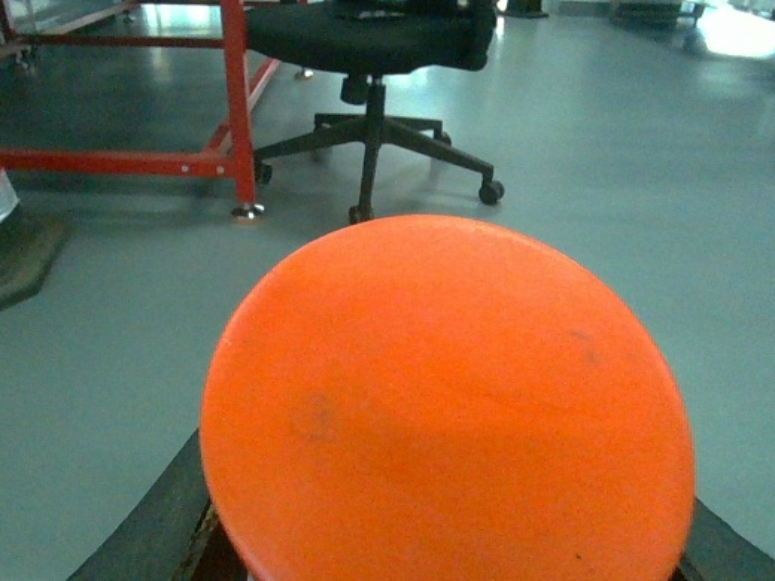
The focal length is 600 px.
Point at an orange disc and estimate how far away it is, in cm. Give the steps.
Pixel: (449, 419)
Edges: (201, 413), (684, 413)
Apparent size = 684 − 201 = 483 px
True size ≈ 5.1 cm
Depth = focal length × true size ÷ apparent size = 600 × 5.1 ÷ 483 = 6.3 cm
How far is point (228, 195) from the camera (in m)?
1.544
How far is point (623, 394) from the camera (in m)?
0.061
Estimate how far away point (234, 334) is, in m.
0.065
